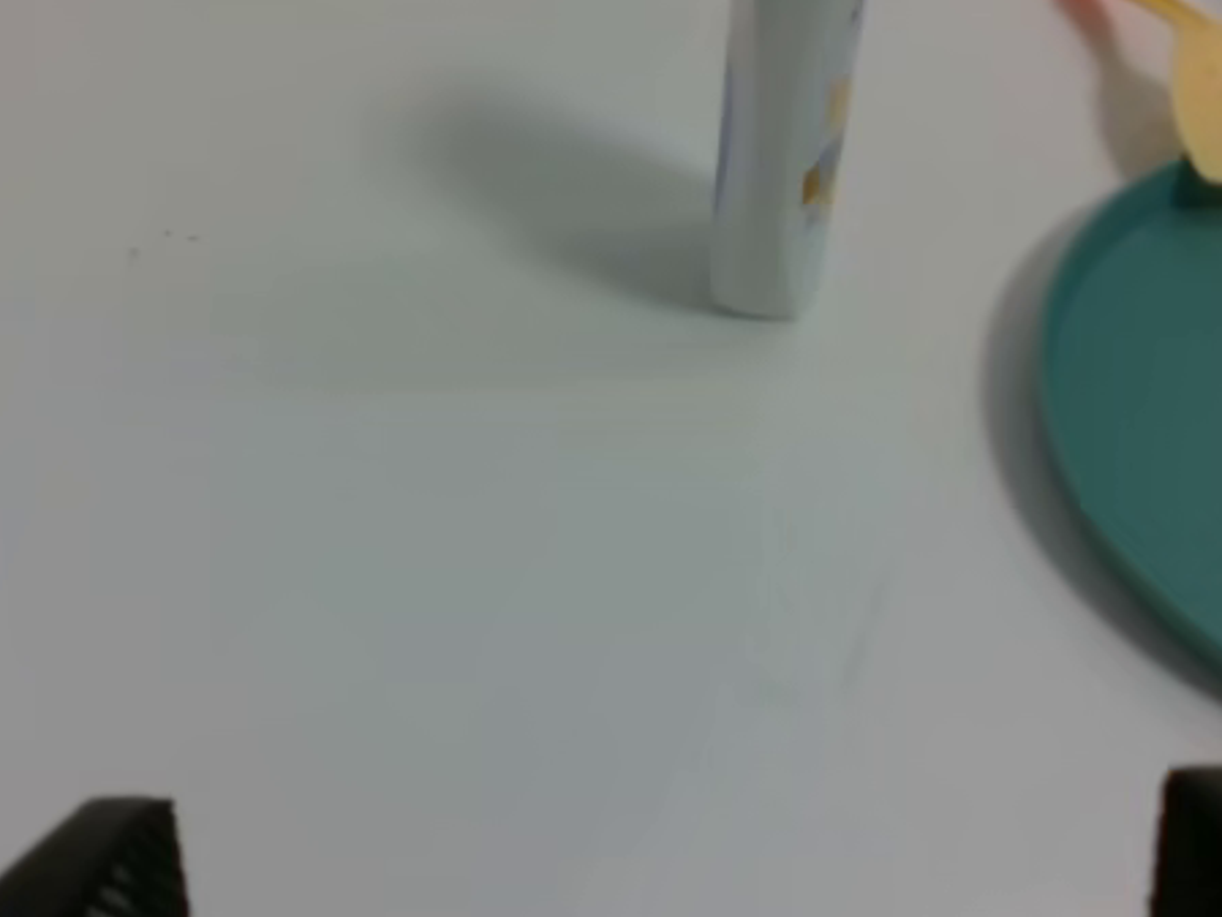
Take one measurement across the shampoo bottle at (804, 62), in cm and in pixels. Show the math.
Real span ≈ 3.1 cm
Endpoints: (727, 53), (854, 69)
Span in the image = √((854 − 727)² + (69 − 53)²) = 128 px
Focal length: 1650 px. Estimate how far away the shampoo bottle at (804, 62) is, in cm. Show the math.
Distance from the camera = focal length × real span ÷ span in the image = 1650 × 3.1 ÷ 128 = 40.0 cm
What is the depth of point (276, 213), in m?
0.491
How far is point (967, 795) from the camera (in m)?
0.368
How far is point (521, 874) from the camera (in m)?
0.353
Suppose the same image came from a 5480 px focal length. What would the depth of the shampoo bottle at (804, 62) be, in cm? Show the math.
Distance from the camera = focal length × real span ÷ span in the image = 5480 × 3.1 ÷ 128 = 132.7 cm
